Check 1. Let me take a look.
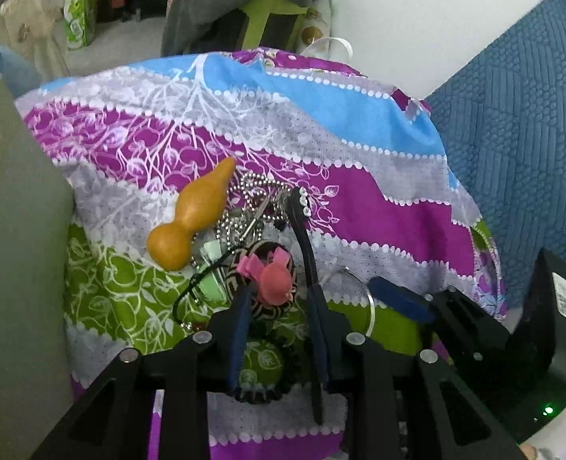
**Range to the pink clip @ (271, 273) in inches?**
around 5.2 inches

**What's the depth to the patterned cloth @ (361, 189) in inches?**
around 7.7 inches

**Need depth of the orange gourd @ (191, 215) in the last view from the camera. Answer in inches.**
around 5.1 inches

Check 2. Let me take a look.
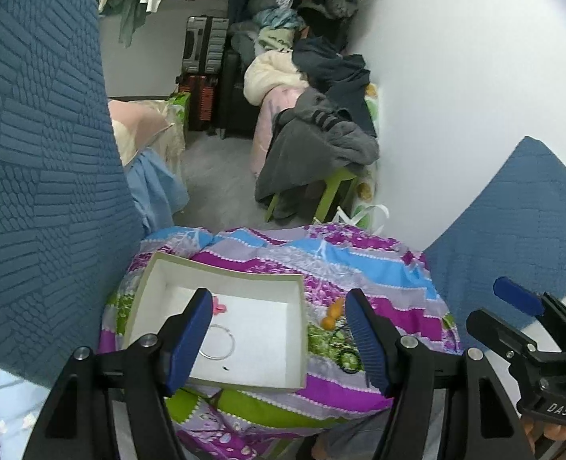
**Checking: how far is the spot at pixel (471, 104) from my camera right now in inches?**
around 18.8 inches

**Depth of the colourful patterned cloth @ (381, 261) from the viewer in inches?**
around 22.0 inches

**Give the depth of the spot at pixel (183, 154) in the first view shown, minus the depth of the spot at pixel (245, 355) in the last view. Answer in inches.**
-8.4 inches

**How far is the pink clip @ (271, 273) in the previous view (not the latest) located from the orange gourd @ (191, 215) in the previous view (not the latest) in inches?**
around 2.2 inches

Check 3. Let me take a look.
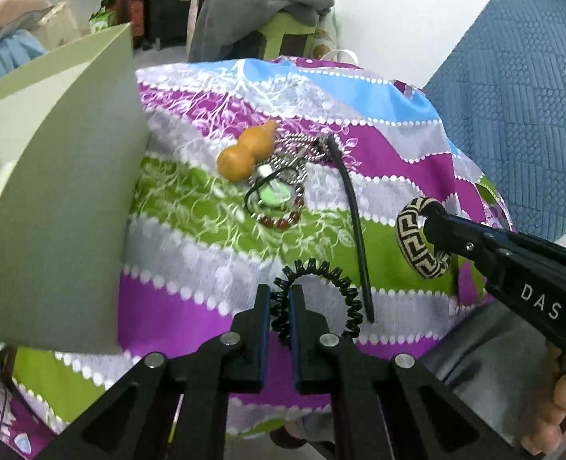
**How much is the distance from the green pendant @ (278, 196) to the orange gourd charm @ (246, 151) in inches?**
around 1.6 inches

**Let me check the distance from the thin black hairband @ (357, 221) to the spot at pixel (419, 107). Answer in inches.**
around 8.3 inches

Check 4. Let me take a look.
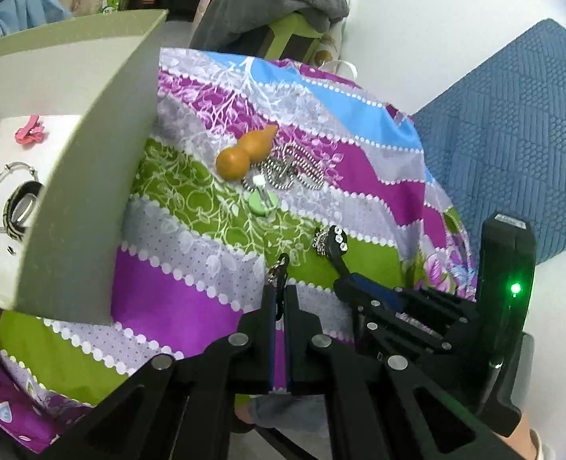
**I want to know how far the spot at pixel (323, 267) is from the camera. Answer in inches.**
around 8.2 inches

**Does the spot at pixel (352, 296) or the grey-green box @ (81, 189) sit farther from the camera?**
the spot at pixel (352, 296)

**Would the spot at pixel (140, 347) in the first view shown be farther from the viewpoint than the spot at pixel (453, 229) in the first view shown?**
no

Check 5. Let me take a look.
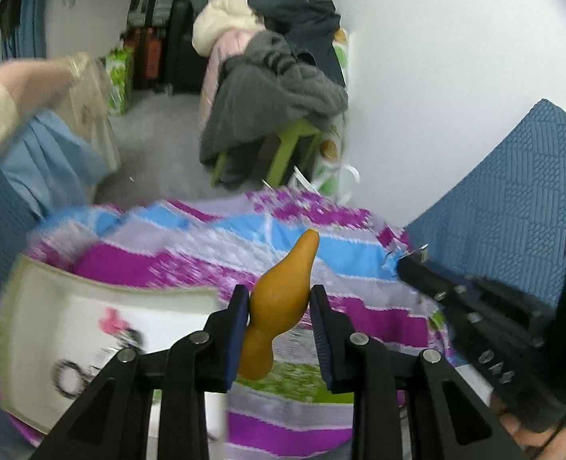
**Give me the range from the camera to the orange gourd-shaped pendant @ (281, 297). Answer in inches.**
around 4.3 inches

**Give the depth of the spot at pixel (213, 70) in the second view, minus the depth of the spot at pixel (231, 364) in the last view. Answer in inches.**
46.6 inches

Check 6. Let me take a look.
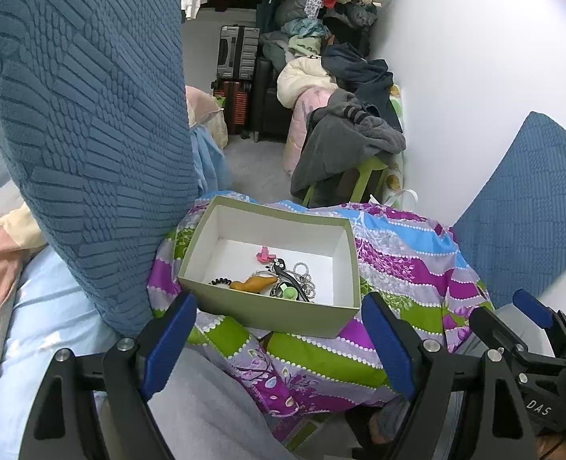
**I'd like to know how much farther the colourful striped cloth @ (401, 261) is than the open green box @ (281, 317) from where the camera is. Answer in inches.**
around 7.8 inches

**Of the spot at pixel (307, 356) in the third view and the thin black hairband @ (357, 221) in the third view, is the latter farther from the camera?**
yes

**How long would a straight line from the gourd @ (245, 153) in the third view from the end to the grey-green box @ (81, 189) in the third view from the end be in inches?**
around 5.2 inches

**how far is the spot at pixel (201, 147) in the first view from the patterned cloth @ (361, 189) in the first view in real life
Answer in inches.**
around 5.2 inches

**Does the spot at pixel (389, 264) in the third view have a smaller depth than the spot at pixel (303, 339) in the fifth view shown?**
yes

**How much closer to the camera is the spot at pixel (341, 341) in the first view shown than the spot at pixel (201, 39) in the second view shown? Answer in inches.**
39.1 inches

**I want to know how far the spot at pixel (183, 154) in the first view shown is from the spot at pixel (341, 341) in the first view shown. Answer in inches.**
around 6.0 inches

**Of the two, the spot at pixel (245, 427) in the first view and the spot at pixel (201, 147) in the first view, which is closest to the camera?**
the spot at pixel (245, 427) in the first view

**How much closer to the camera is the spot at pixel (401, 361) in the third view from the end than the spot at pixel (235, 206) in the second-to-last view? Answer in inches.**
16.8 inches

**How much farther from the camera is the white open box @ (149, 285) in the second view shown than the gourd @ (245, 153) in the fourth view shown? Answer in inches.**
5.9 inches

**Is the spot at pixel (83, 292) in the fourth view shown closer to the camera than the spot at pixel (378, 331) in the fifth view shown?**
yes

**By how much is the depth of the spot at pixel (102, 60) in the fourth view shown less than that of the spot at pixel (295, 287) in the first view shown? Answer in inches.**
3.6 inches

